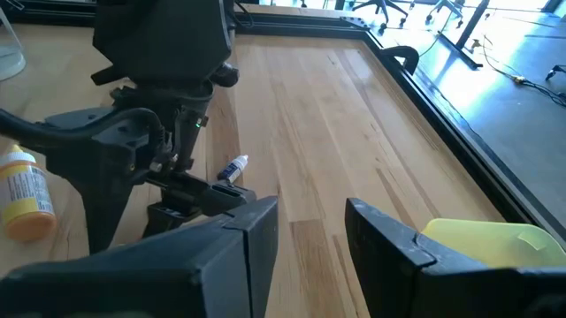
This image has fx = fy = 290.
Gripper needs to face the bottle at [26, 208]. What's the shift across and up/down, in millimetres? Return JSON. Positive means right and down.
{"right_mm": -245, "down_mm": 75}
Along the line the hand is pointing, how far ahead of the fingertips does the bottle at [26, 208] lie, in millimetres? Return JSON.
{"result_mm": 126}
